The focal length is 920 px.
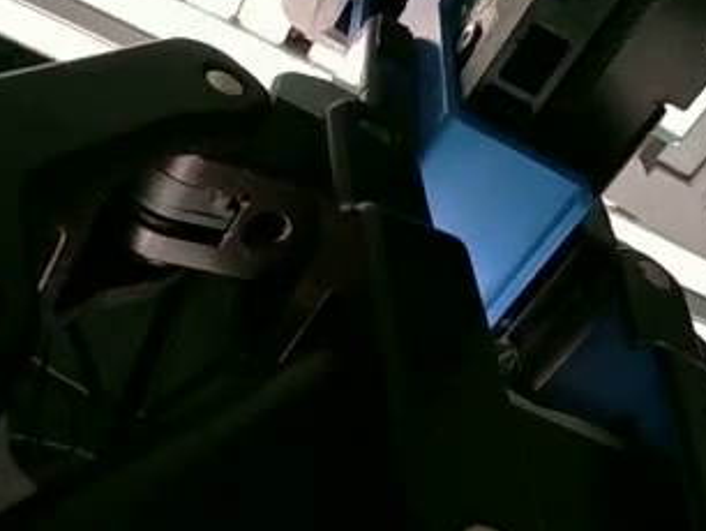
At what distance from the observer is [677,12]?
0.351 feet

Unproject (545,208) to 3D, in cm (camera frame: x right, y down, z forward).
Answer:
(2.7, -0.8, 12.4)

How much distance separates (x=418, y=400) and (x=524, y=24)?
62mm

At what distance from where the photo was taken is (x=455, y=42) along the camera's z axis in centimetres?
13.9

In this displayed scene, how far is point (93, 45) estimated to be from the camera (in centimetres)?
27.3

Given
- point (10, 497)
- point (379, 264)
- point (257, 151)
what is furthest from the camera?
point (257, 151)

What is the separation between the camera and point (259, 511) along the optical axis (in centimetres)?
7.3

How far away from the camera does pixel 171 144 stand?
0.328 feet

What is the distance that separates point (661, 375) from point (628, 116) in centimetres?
3.6

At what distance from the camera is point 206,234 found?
11.0cm

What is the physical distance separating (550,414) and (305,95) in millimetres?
63

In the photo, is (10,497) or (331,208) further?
(331,208)

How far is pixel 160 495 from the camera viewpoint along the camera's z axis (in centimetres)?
7.0

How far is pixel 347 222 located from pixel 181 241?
0.022 m

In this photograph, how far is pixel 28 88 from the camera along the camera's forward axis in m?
0.093

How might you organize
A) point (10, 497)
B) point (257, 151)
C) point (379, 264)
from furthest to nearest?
point (257, 151) → point (379, 264) → point (10, 497)

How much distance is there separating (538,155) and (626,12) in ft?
0.074

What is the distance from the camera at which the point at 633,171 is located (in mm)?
275

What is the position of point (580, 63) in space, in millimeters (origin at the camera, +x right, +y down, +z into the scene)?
(30, -26, 116)

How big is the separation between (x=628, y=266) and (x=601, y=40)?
1.20 inches

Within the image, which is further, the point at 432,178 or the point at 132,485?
the point at 432,178

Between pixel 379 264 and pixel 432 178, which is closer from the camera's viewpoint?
pixel 379 264

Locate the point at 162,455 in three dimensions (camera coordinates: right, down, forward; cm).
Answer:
(-1.5, 1.5, 7.3)
